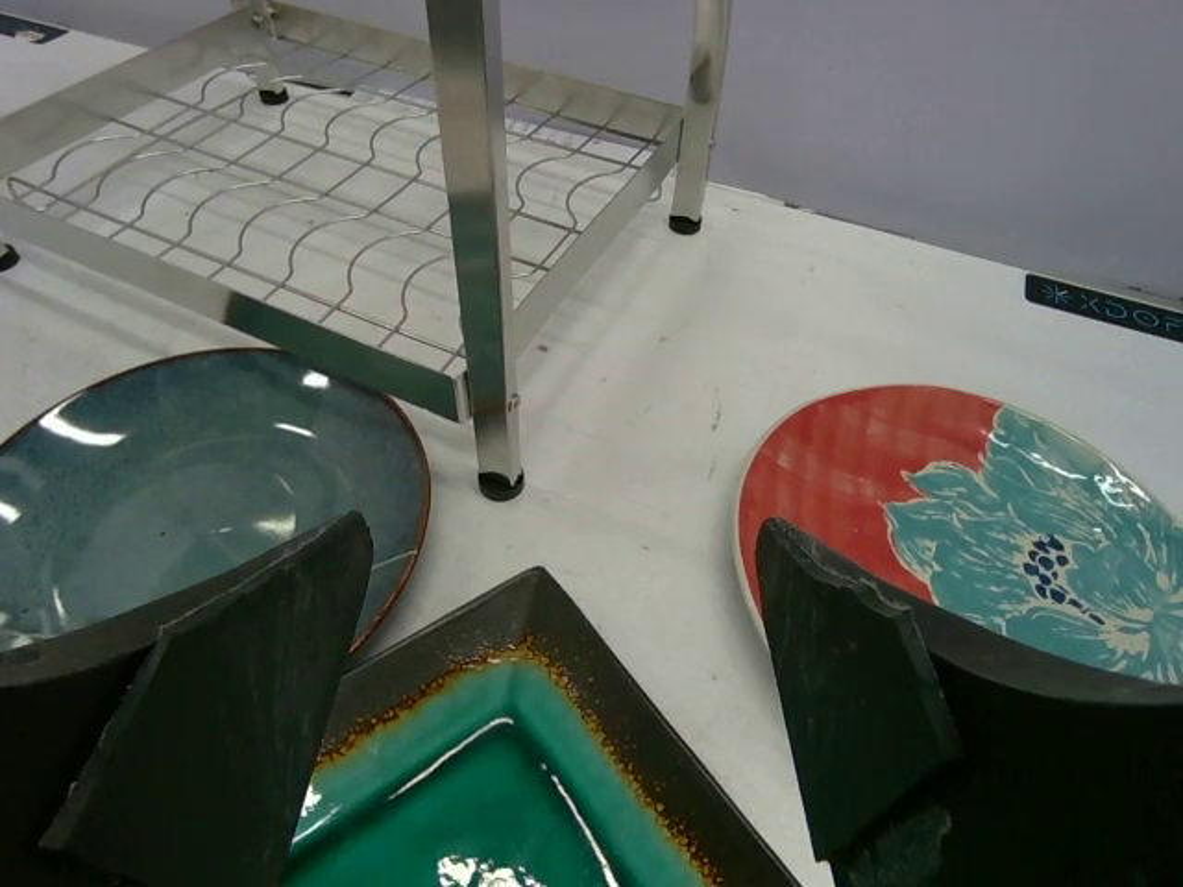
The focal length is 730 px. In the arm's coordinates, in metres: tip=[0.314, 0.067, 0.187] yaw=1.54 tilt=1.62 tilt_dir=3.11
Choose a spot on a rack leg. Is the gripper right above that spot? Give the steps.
Rack leg: at (483, 322)
Going straight down, the gripper lands at: (557, 783)
Error right in the image ≈ -0.035 m
Error up in the image ≈ 0.142 m
Image right, in the arm's axes = (cos(yaw), sin(yaw)) = (cos(1.54), sin(1.54)) = (0.031, 1.000)
Image up, in the arm's axes = (-sin(yaw), cos(yaw)) = (-1.000, 0.031)
Move = error right * image right + error up * image up = -0.035 * (0.031, 1.000) + 0.142 * (-1.000, 0.031) = (-0.143, -0.031) m
New position = tip + move = (0.314, 0.067) + (-0.143, -0.031) = (0.171, 0.036) m
Distance to move = sqrt((-0.143)^2 + (-0.031)^2) = 0.146 m
Lined up (within 0.02 m)? 0.146 >= 0.02, so no
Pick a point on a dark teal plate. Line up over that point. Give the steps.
Dark teal plate: at (191, 462)
Going straight down, the gripper lands at: (557, 783)
Error right in the image ≈ -0.189 m
Error up in the image ≈ 0.147 m
Image right, in the arm's axes = (cos(yaw), sin(yaw)) = (cos(1.54), sin(1.54)) = (0.031, 1.000)
Image up, in the arm's axes = (-sin(yaw), cos(yaw)) = (-1.000, 0.031)
Move = error right * image right + error up * image up = -0.189 * (0.031, 1.000) + 0.147 * (-1.000, 0.031) = (-0.153, -0.184) m
New position = tip + move = (0.314, 0.067) + (-0.153, -0.184) = (0.161, -0.117) m
Distance to move = sqrt((-0.153)^2 + (-0.184)^2) = 0.239 m
Lined up before moving (within 0.02 m)? 0.239 >= 0.02, so no
